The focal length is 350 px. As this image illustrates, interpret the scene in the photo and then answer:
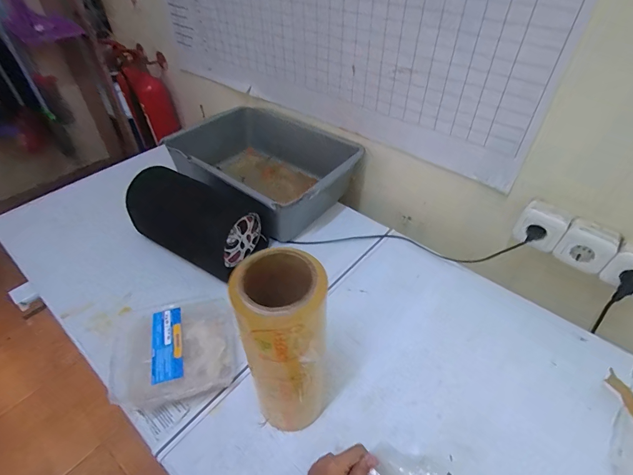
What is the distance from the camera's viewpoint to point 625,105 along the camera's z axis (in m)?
0.54

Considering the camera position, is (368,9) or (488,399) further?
(368,9)

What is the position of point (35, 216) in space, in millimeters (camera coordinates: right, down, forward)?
(-766, -57, 961)

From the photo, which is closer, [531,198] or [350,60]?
[531,198]

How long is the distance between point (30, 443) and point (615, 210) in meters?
2.08

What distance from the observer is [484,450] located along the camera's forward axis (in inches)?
21.67

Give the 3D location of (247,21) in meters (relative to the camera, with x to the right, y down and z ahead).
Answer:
(-0.188, -0.586, 0.953)

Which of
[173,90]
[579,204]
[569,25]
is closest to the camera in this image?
[569,25]

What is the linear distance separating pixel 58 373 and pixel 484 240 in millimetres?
1775

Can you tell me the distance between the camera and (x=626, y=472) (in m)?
0.52

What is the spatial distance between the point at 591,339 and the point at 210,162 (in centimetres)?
103.5

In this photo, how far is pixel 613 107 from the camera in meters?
0.55

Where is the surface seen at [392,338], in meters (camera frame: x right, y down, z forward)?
(0.147, 0.194, 0.681)

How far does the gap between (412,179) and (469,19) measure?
37.1cm

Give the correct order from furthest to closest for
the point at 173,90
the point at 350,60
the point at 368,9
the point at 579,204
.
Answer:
the point at 173,90 > the point at 350,60 > the point at 368,9 > the point at 579,204

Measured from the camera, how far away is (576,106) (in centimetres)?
58.2

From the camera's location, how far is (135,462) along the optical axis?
4.378 ft

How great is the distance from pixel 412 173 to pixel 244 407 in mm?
653

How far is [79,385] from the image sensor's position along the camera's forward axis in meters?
1.53

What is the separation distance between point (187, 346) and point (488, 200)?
741 millimetres

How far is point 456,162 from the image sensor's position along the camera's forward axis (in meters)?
0.79

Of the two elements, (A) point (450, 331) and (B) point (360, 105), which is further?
(B) point (360, 105)

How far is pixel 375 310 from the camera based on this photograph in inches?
28.73
